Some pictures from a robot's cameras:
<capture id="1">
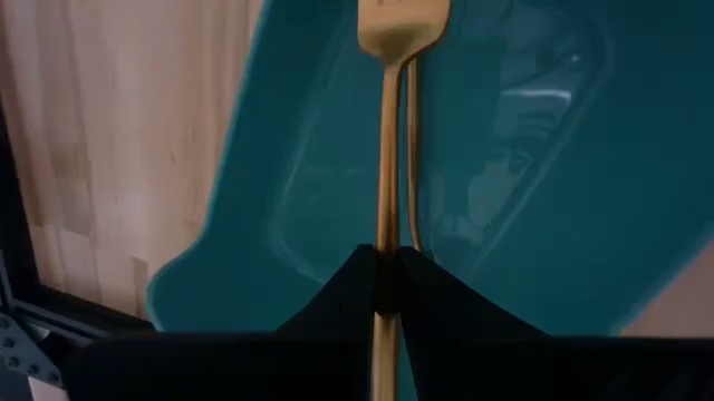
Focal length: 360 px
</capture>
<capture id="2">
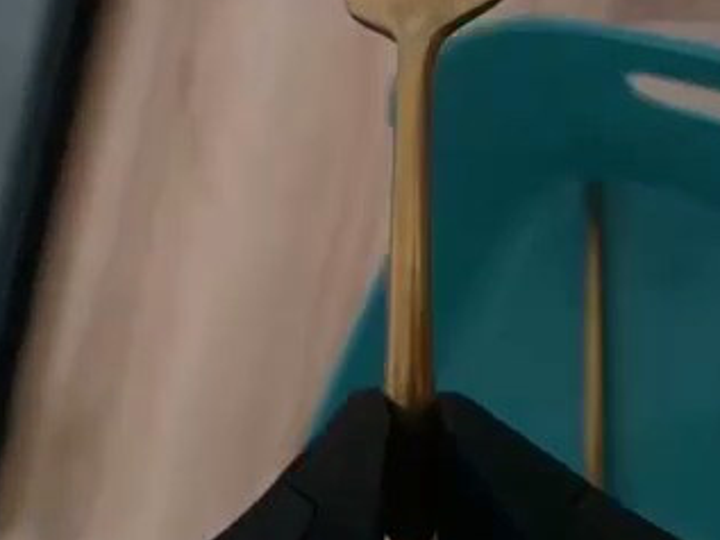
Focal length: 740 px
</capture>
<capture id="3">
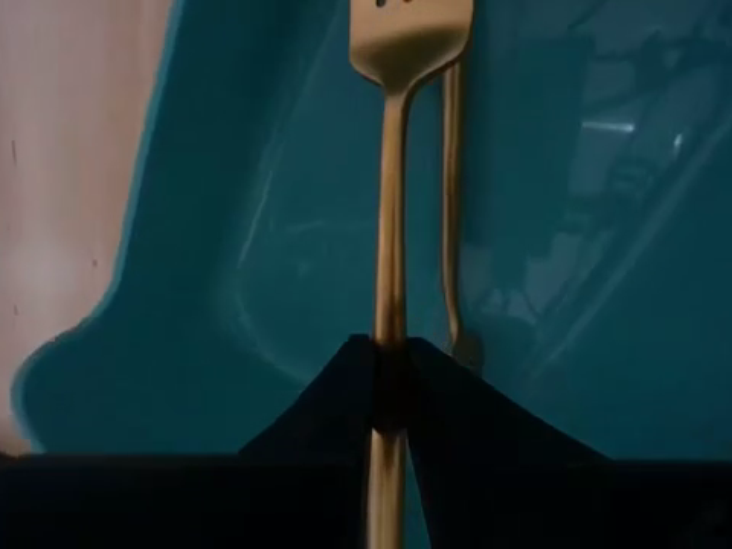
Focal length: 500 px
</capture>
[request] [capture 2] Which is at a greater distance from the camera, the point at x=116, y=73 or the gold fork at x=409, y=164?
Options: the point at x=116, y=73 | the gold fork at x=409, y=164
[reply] the point at x=116, y=73
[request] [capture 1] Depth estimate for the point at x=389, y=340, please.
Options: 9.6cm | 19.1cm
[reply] 9.6cm
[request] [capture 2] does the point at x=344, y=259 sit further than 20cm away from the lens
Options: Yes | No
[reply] Yes
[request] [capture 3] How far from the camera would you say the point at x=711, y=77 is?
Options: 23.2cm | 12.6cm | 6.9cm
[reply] 12.6cm
